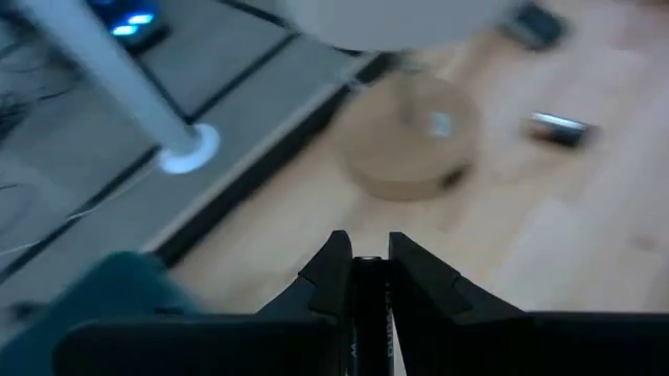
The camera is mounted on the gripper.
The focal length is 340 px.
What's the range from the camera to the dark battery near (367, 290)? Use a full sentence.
In camera coordinates, the dark battery near (367, 290) has a depth of 3.6 inches.
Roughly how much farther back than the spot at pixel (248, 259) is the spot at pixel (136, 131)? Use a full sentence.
The additional distance from the camera to the spot at pixel (136, 131), beyond the spot at pixel (248, 259), is 57.5 inches.
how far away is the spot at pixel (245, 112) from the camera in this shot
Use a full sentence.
The spot at pixel (245, 112) appears at a camera distance of 66.5 inches.
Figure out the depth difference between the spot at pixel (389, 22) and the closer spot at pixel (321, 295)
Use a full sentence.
The range offset of the spot at pixel (389, 22) beyond the spot at pixel (321, 295) is 4.0 inches.
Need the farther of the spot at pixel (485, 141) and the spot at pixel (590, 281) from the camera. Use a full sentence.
Given the spot at pixel (485, 141) and the spot at pixel (590, 281), the farther one from the lens is the spot at pixel (485, 141).
